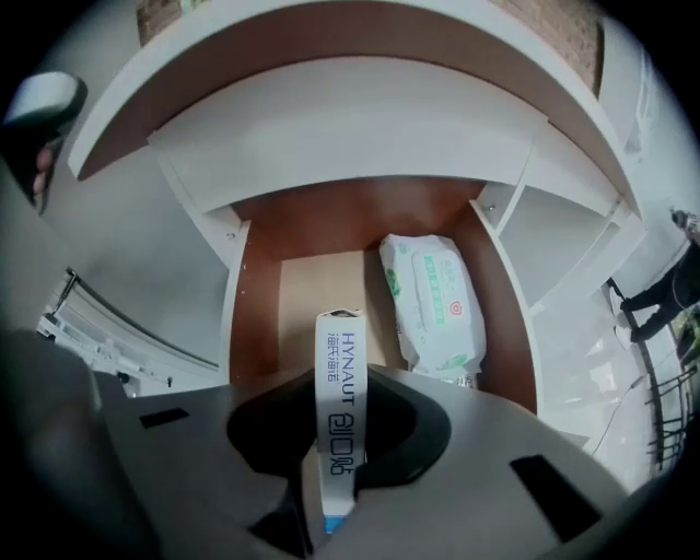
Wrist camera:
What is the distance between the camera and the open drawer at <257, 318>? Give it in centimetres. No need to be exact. 16 centimetres
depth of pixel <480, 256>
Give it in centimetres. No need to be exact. 17 centimetres
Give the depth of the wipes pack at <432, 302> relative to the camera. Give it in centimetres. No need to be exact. 17 centimetres
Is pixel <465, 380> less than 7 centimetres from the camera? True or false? False
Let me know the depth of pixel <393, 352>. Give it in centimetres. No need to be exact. 18 centimetres
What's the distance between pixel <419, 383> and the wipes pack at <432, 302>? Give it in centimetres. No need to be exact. 12 centimetres
